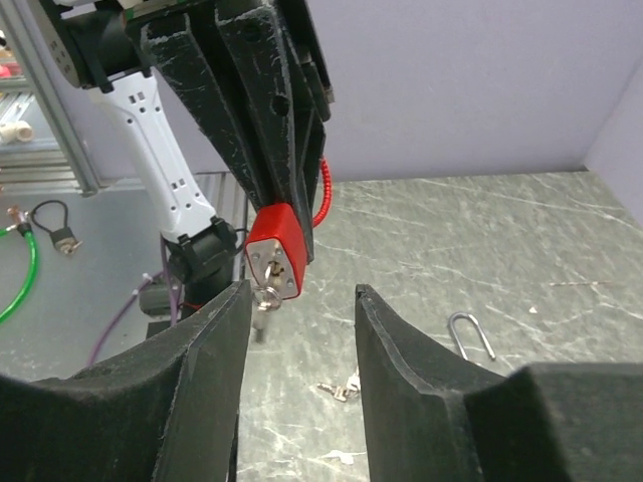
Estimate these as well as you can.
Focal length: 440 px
Prompt: In this image, which is closer: the surface at <373, 315> or the surface at <51, 281>? Answer in a sentence.
Response: Of the surface at <373, 315> and the surface at <51, 281>, the shallower in depth is the surface at <373, 315>.

Prompt: Which is at less depth: the surface at <120, 246> or the surface at <488, 355>? Answer in a sentence.
Response: In the depth comparison of the surface at <120, 246> and the surface at <488, 355>, the closer one is the surface at <488, 355>.

Prompt: Check whether the distance from the camera to the surface at <220, 445> exceeds 20cm.
Response: No.

Prompt: checking depth order, the surface at <623, 97> or the surface at <398, 399> nearer the camera? Answer in a sentence.
Response: Of the surface at <623, 97> and the surface at <398, 399>, the camera is closer to the surface at <398, 399>.

Prompt: Tell me the distance between the surface at <623, 97> and the surface at <120, 246>. [centimetres] Tell me briefly.
Response: Straight-line distance, the surface at <623, 97> to the surface at <120, 246>: 95.0cm.

